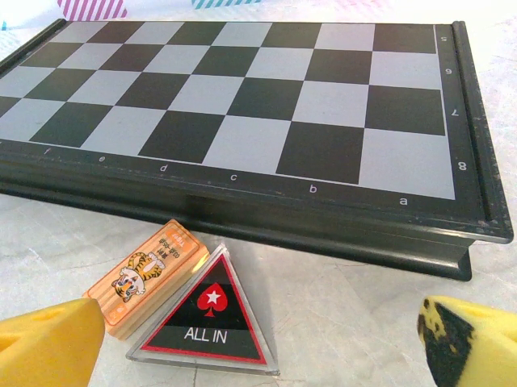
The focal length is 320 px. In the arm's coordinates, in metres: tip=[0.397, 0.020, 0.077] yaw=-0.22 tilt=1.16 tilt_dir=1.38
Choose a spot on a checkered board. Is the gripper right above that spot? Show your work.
Checkered board: at (243, 97)
Where the gripper would land: (271, 360)
Offset right in the image ≈ -0.010 m
Offset up in the image ≈ 0.141 m
Image right, in the arm's axes = (cos(yaw), sin(yaw)) = (cos(-0.22), sin(-0.22)) = (0.976, -0.218)
Image up, in the arm's axes = (-sin(yaw), cos(yaw)) = (0.218, 0.976)
Move = offset right × image right + offset up × image up = -0.010 × (0.976, -0.218) + 0.141 × (0.218, 0.976) = (0.021, 0.140) m
Target = tip + move = (0.397, 0.020) + (0.021, 0.140) = (0.418, 0.160) m
Distance to move = √(0.021² + 0.140²) = 0.142 m
Lined up (within 0.02 m)? 0.142 ≥ 0.02, so no
